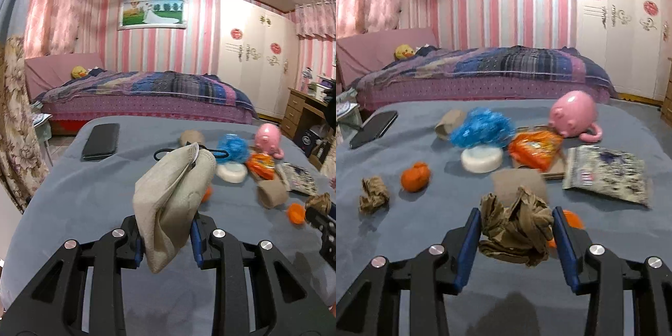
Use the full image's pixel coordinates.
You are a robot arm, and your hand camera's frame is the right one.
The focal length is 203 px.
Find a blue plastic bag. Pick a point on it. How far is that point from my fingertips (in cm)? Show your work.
Where the fingertips would meet: pixel (517, 214), depth ≈ 12.9 cm
Blue plastic bag: pixel (482, 129), depth ≈ 27.1 cm
Ahead = object depth − fingertip depth = 27.1 − 12.9 = 14.2 cm
Right of the fingertips ≈ -4.6 cm
Down from the fingertips ≈ -7.7 cm
Straight-line distance = √(ahead² + right² + down²) = √(14.2² + (-4.6)² + (-7.7)²) = 16.8 cm
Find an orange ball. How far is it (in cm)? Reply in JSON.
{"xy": [415, 177], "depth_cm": 23.0}
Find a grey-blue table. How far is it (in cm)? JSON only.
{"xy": [629, 232], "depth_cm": 17.9}
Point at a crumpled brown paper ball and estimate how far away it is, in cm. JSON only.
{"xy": [373, 195], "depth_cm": 19.0}
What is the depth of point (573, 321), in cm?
11.3
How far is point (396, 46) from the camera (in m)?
1.909
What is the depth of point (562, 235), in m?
0.090
